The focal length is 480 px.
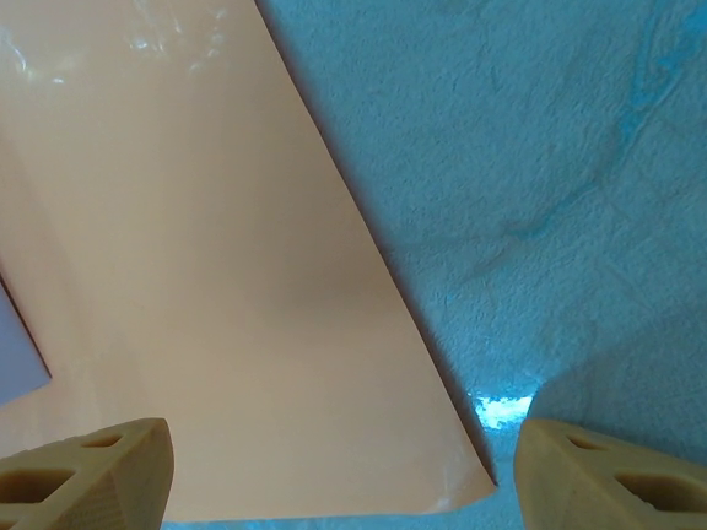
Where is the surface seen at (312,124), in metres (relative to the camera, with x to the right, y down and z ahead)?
(-0.008, -0.029, 0.099)

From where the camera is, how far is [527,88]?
0.252ft

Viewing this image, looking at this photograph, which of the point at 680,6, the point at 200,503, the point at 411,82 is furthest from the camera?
the point at 200,503

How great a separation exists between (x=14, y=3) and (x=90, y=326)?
104 mm

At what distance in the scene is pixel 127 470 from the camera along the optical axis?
7.6 cm

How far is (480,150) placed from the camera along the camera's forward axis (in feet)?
0.27

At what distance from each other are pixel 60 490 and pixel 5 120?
14.7 cm

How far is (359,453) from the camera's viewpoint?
0.12 meters

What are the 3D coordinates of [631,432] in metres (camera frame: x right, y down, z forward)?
(0.048, 0.029, 0.084)

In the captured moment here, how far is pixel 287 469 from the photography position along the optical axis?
0.13m

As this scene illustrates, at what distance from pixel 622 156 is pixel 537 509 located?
0.06m

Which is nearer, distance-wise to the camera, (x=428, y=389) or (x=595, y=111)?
(x=595, y=111)

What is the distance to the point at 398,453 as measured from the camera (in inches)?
4.40

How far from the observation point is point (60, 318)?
7.11 inches

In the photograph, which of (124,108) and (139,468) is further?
(124,108)

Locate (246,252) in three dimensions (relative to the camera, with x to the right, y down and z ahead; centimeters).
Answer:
(-2.7, -0.3, 11.9)

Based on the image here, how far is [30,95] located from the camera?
148mm

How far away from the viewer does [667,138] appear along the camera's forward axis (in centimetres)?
6.9

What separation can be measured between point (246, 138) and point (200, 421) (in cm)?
9.2

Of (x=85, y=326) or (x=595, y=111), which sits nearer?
(x=595, y=111)

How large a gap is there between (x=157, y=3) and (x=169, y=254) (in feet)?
0.21

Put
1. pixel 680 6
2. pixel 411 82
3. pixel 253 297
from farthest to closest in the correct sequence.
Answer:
pixel 253 297 > pixel 411 82 > pixel 680 6

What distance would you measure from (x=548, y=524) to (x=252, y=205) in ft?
0.29
